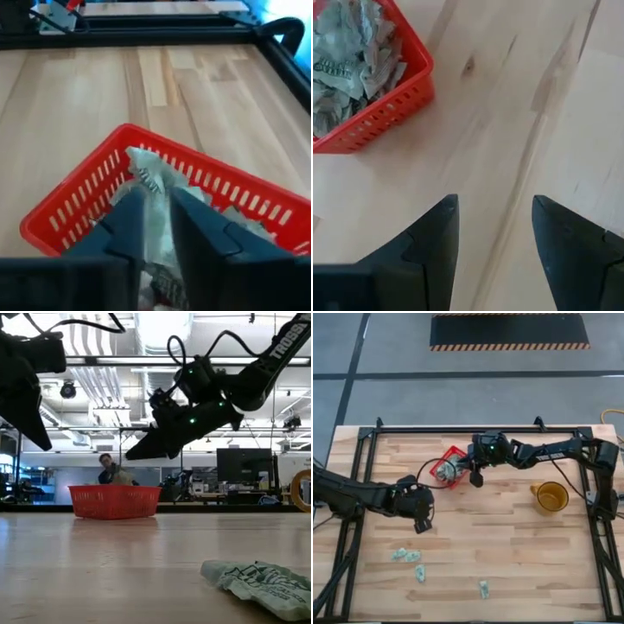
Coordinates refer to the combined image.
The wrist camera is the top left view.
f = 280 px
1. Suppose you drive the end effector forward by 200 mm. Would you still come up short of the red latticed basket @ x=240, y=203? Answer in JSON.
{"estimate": false}
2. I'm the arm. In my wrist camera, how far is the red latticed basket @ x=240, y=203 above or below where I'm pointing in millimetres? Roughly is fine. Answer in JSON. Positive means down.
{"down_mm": 54}
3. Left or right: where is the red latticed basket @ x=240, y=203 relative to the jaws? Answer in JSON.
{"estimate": "right"}
